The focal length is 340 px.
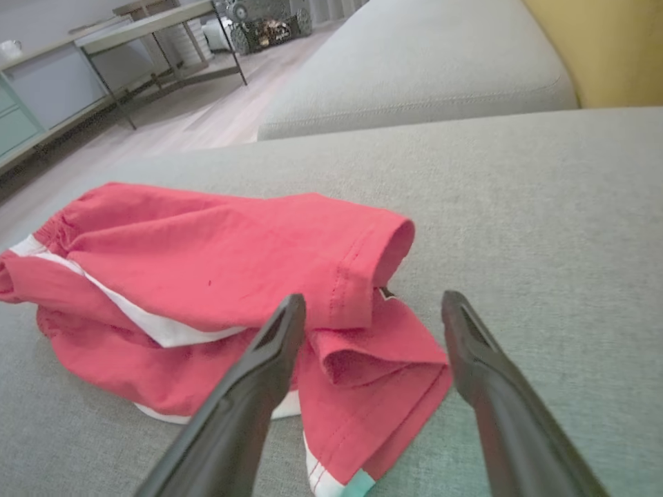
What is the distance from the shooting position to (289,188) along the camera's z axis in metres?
0.335

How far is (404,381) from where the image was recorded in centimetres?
15.7

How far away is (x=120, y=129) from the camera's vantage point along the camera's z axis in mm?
2309

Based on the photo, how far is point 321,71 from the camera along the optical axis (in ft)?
2.340

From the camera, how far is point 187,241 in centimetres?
21.9

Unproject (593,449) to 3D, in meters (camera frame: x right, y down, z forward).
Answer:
(0.109, 0.084, 0.123)

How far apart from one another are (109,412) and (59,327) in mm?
71

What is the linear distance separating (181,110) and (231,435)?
2.518 meters

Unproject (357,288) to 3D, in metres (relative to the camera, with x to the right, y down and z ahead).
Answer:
(0.011, 0.017, 0.143)

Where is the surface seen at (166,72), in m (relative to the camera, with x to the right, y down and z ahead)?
(-1.280, -1.369, 2.867)

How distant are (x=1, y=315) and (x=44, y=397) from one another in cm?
14.2

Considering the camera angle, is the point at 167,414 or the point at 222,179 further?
the point at 222,179

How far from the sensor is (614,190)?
21.7cm

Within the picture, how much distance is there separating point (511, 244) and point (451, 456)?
0.133m

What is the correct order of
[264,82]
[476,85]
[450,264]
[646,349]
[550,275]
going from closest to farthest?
[646,349] < [550,275] < [450,264] < [476,85] < [264,82]

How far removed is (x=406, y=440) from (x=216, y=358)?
0.368 feet

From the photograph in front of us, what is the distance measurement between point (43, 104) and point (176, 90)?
885mm

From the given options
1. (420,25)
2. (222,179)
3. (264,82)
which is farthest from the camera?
(264,82)

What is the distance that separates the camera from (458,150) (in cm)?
31.1

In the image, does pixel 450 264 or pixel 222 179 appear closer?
pixel 450 264

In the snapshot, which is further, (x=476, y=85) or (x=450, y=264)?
(x=476, y=85)

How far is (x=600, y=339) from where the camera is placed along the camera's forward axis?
15.0 centimetres

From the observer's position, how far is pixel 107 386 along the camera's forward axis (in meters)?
0.201
